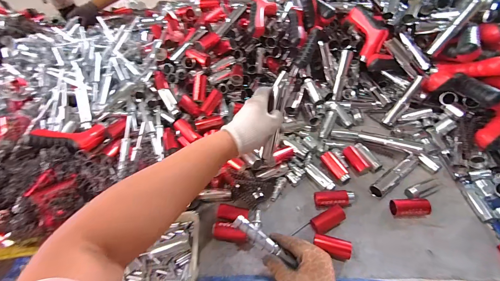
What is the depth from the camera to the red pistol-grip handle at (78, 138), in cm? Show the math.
Opposite edges: (30, 134), (106, 127)
Real span across the line of sight: about 16.0 cm
Span in the image = sqrt((106 - 30)^2 + (134 - 127)^2) = 76 px
Focal length: about 240 px
Distance = focal length * real span / span in the image = 240 * 16.0 / 76 = 50.5 cm
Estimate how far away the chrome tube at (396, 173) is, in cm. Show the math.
Opposite edges: (372, 194), (416, 156)
Real span across the line of sight: about 12.1 cm
Span in the image = sqrt((416 - 372)^2 + (194 - 156)^2) = 58 px
Distance = focal length * real span / span in the image = 240 * 12.1 / 58 = 50.1 cm
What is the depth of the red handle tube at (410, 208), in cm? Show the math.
Opposite edges: (389, 208), (431, 206)
Real span across the line of sight: about 7.9 cm
Span in the image = sqrt((431 - 389)^2 + (208 - 206)^2) = 42 px
Distance = focal length * real span / span in the image = 240 * 7.9 / 42 = 45.1 cm
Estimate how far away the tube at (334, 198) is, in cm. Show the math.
Opposite edges: (313, 200), (355, 197)
Real span across the line of sight: about 8.2 cm
Span in the image = sqrt((355 - 313)^2 + (200 - 197)^2) = 42 px
Distance = focal length * real span / span in the image = 240 * 8.2 / 42 = 46.9 cm
